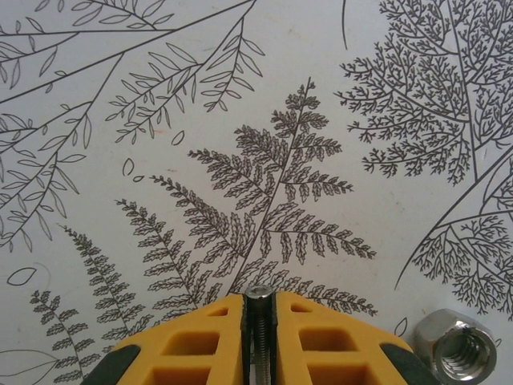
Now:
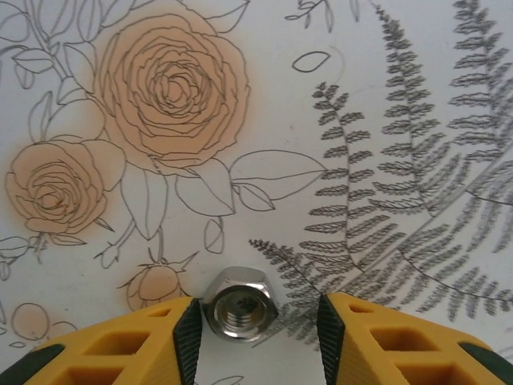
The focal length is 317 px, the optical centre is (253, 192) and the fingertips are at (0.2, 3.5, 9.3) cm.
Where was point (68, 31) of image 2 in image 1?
out of view
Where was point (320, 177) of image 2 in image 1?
[54, 367]
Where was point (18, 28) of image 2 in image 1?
out of view
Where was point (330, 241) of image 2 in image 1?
out of view
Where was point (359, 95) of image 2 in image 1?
[69, 295]
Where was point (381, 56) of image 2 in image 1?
[79, 263]
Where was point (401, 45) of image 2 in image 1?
[93, 251]
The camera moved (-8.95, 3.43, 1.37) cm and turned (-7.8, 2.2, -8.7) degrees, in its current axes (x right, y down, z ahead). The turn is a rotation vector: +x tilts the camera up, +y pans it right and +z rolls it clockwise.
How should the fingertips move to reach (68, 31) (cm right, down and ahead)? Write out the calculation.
In image 1: out of view, so can't triangulate
Depth ≈ 7.6 cm
Right of the camera = (x - centre x) * depth / focal length = (68 - 253) * 7.6 / 317 = -4.4 cm
Down from the camera = (y - centre y) * depth / focal length = (31 - 192) * 7.6 / 317 = -3.9 cm
Offset = (right, down, depth) - fingertips = (-4.4, -3.9, 7.6) - (0.2, 3.5, 9.3) = (-4.6, -7.4, -1.7) cm
If I closed now, would that point be between the fingertips? no
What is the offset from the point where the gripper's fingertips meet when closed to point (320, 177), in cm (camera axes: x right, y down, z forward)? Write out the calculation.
In image 1: (54, 367)
Lens distortion: small
Corrected for the turn = (54, 367) rotated by (7.8, -2.2, 8.7) degrees = (28, 287)
Disparity in x = 28 - 320 = -292 px
Pixels from centre = 28 - 253 = -225 px
Depth = (focal length * move right - pixels from centre * move ahead) / disparity = (317 * (-8.95) - (-225) * 1.37) / (-292) = (-2837.15 - (-308.25)) / (-292) = -2528.9 / (-292) = 8.7 cm
Right of the camera = (x - centre x) * depth / focal length = (320 - 253) * 8.7 / 317 = 1.8 cm
Down from the camera = (y - centre y) * depth / focal length = (177 - 192) * 8.7 / 317 = -0.4 cm
Offset = (right, down, depth) - fingertips = (1.8, -0.4, 8.7) - (0.2, 3.5, 9.3) = (1.6, -3.9, -0.6) cm
If I closed now, would that point be between the fingertips? no
